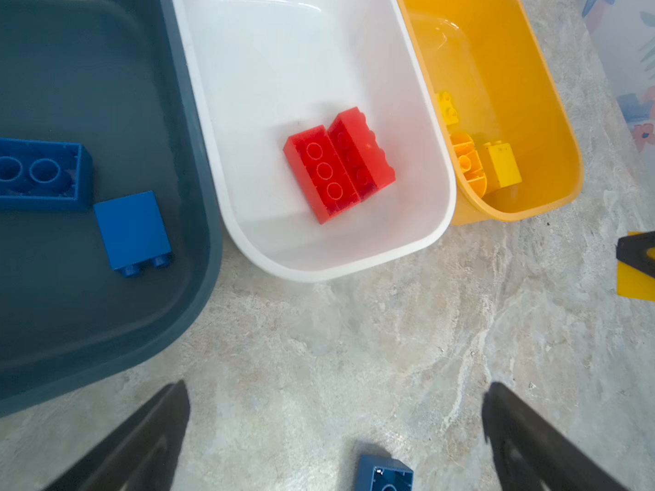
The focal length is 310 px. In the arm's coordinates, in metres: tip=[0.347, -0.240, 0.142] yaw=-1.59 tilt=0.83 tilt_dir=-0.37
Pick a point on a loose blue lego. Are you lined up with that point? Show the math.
Loose blue lego: pixel (383, 471)
Where the gripper would land if lowered vertically: (263, 360)
Gap right in the picture ≈ 0.080 m
Gap up in the picture ≈ -0.067 m
Picture right, in the arm's axes = (cos(yaw), sin(yaw)) = (cos(-1.59), sin(-1.59)) = (-0.019, -1.000)
Picture up, in the arm's axes = (-sin(yaw), cos(yaw)) = (1.000, -0.019)
Move = gap right × picture right + gap up × picture up = 0.080 × (-0.019, -1.000) + (-0.067) × (1.000, -0.019) = (-0.069, -0.079) m
Target = tip + move = (0.347, -0.240) + (-0.069, -0.079) = (0.278, -0.319) m
Distance to move = √((-0.069)² + (-0.079)²) = 0.105 m
Lined up (within 0.02 m)? 0.105 ≥ 0.02, so no
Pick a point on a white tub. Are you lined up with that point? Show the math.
White tub: pixel (330, 264)
Where the gripper would land if lowered vertically: (263, 360)
Gap right in the picture ≈ 0.025 m
Gap up in the picture ≈ 0.051 m
Picture right, in the arm's axes = (cos(yaw), sin(yaw)) = (cos(-1.59), sin(-1.59)) = (-0.019, -1.000)
Picture up, in the arm's axes = (-sin(yaw), cos(yaw)) = (1.000, -0.019)
Move = gap right × picture right + gap up × picture up = 0.025 × (-0.019, -1.000) + 0.051 × (1.000, -0.019) = (0.051, -0.026) m
Target = tip + move = (0.347, -0.240) + (0.051, -0.026) = (0.398, -0.266) m
Distance to move = √(0.051² + (-0.026)²) = 0.057 m
Lined up (within 0.02 m)? 0.057 ≥ 0.02, so no
